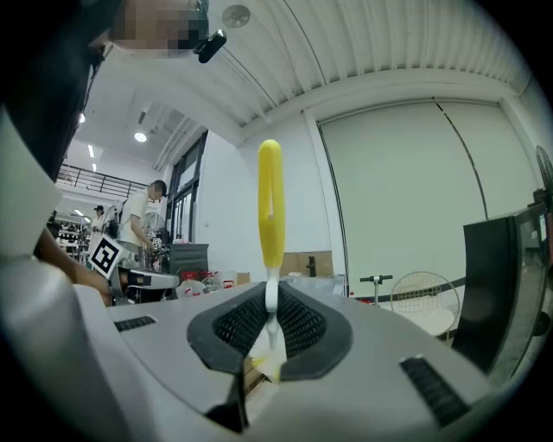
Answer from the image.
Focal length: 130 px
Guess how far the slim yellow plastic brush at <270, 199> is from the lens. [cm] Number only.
8.5

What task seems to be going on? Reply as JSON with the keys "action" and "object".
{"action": "holding upright in the gripper", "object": "slim tool with a yellow looped handle"}

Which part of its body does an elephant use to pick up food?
An elephant uses its trunk to pick up food.

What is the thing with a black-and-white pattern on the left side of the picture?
A square fiducial marker

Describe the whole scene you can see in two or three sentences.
A wide fisheye view shows a bright indoor space with white walls, a ribbed white ceiling and a large pale panel or blind on the right. In the foreground, dark textured gripper fingers hold a slim object with a yellow looped handle. People and assorted equipment are visible on the left.

